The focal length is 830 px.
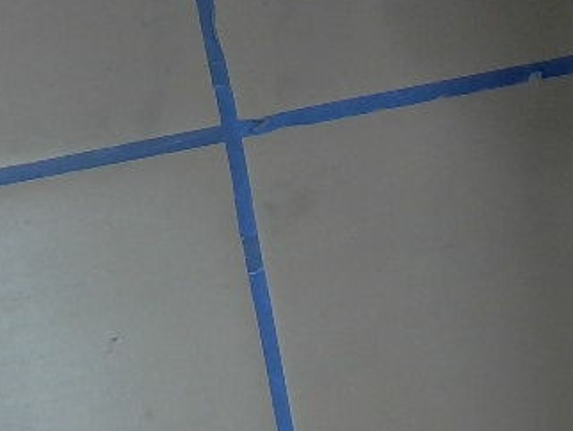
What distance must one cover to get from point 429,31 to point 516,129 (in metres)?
0.076

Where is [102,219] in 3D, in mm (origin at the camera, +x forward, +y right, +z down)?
(487, -109, 2)

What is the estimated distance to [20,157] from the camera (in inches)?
18.90

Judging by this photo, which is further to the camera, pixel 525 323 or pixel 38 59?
pixel 525 323

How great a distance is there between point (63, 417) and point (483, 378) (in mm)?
261

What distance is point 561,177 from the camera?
1.637 ft

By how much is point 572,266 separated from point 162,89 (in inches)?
10.36

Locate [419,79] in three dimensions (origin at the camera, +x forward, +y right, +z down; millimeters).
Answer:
(488, 75, -77)

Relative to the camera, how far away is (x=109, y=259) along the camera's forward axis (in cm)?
48.9

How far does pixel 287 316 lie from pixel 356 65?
0.151m

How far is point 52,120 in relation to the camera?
0.479 metres

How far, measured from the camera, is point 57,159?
48.1 centimetres

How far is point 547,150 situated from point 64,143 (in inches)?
11.01

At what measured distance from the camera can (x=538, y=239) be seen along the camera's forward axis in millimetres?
503

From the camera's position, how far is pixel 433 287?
50.2 cm

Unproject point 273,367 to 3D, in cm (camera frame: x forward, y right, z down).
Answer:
(50.2, -0.8, 9.3)

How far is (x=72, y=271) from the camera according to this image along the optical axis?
1.603 feet

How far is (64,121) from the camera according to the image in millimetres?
479

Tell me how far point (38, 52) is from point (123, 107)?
5.7 cm
